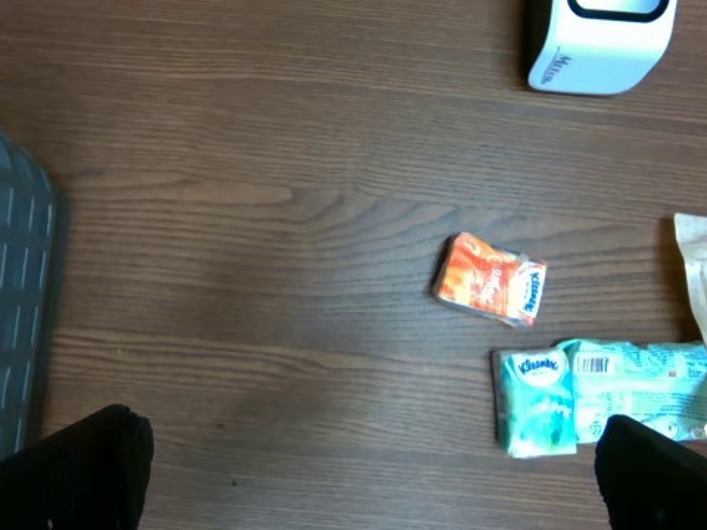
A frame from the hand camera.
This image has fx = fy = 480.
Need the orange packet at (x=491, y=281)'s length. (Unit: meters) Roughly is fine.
0.07 m
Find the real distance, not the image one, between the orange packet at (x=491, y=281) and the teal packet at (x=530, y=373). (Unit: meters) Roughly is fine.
0.07 m
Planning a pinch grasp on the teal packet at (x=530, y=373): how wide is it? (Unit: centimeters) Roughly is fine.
5 cm
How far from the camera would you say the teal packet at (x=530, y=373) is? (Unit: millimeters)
345 mm
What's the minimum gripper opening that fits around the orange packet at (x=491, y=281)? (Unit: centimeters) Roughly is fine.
5 cm
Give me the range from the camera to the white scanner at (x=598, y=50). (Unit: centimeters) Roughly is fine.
34 cm
